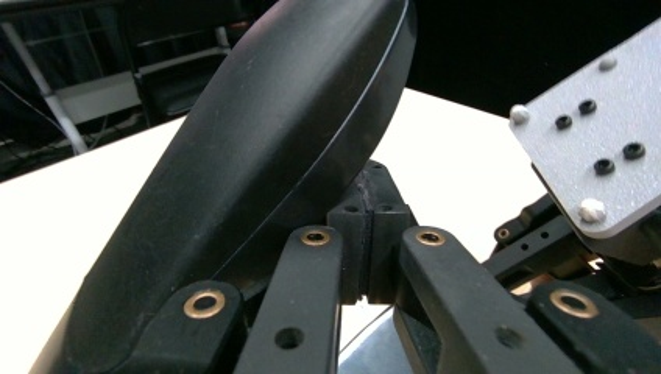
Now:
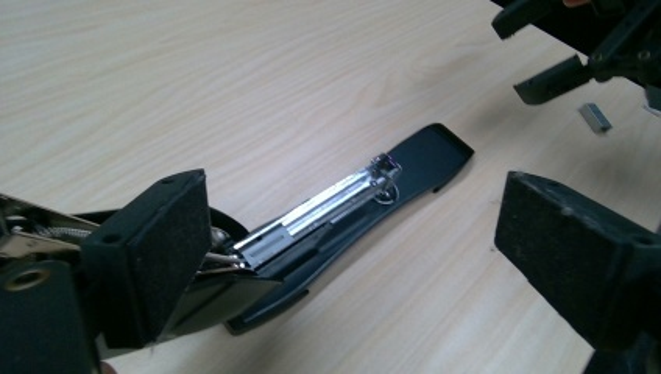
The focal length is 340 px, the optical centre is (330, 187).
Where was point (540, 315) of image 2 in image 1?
out of view
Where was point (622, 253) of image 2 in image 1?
on the gripper
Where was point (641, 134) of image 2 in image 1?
out of view
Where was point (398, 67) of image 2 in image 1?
hidden
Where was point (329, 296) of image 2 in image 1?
out of view
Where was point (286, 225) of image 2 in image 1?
out of view
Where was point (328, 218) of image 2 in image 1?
out of view
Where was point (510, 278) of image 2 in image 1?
out of view
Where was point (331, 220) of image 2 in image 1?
out of view
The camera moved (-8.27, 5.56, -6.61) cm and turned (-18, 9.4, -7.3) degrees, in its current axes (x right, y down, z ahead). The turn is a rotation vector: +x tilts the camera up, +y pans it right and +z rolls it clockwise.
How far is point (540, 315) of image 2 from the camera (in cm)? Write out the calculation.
Match in image 1: out of view, so can't triangulate
Depth ≈ 22.9 cm
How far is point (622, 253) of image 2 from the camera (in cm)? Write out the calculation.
Match in image 1: it moves with the camera, so can't triangulate
Depth ≈ 6.3 cm
